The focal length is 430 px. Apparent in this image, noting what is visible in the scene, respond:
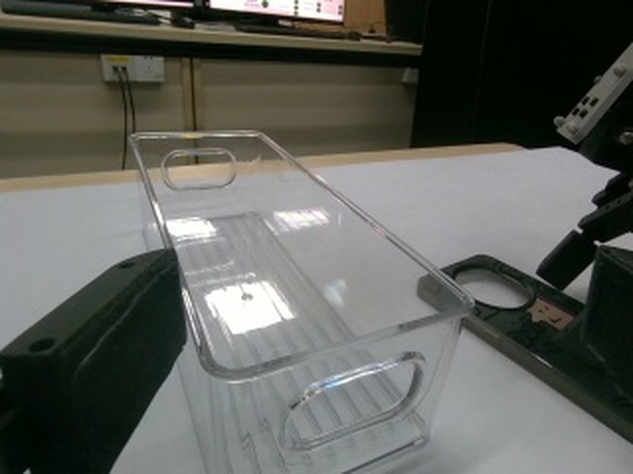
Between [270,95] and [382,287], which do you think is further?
[270,95]

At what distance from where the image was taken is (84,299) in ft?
0.24

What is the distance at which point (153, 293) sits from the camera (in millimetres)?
81

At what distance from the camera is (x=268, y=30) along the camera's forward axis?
1683 mm

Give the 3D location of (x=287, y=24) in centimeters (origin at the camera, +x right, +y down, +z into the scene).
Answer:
(-12.1, -91.8, 185.7)

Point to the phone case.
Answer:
[517, 305]

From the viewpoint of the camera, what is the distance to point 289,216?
311 millimetres

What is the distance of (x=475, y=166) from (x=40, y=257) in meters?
0.49

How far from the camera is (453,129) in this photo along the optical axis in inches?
63.71

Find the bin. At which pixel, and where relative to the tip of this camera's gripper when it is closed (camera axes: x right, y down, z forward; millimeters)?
(317, 326), offset (-15, 46, 141)

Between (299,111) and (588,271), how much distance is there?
1.53 m

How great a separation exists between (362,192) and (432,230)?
0.316 feet

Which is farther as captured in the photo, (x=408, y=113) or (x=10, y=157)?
(x=408, y=113)

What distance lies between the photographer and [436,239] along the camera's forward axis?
0.37m

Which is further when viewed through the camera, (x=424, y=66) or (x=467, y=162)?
(x=424, y=66)

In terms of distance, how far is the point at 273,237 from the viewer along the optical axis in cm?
33.8

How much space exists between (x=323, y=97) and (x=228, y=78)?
1.354 ft

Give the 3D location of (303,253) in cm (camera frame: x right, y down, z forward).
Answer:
(-0.8, 1.2, 30.0)

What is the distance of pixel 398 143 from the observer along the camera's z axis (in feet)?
6.88
